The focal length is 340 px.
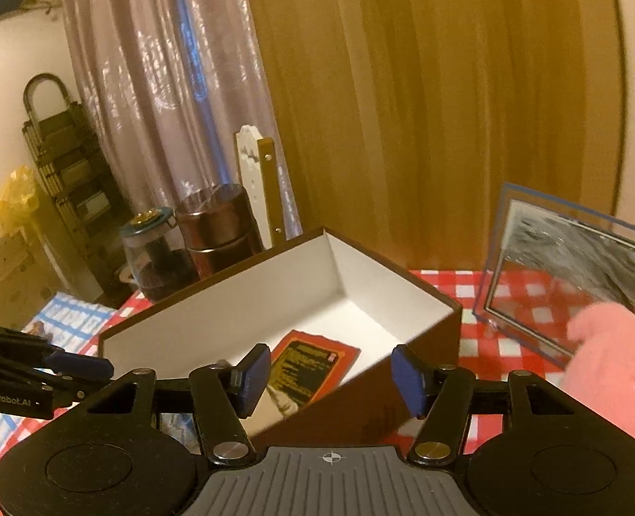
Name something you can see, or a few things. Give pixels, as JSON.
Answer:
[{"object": "plush", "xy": [631, 388]}]

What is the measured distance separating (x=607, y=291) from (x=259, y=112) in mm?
1401

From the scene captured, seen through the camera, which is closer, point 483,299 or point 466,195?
point 483,299

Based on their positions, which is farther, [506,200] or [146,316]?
[146,316]

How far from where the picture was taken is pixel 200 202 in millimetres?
459

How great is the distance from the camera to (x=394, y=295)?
0.379 m

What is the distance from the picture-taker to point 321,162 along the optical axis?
0.496m

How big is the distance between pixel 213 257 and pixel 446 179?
1.100 ft

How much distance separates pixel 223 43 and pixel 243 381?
156.7cm

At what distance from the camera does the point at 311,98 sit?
0.446m

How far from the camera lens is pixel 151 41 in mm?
1308

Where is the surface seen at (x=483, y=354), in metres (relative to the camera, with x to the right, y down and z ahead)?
(0.194, 0.113, 0.360)

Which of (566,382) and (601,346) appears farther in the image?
(566,382)

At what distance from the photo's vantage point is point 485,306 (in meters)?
0.393

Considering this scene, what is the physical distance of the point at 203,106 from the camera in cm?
143.7

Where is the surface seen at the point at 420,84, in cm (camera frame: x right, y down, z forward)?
(12.8, -22.1, 38.4)

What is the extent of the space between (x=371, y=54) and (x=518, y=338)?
39.9cm

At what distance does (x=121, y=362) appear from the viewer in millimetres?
379
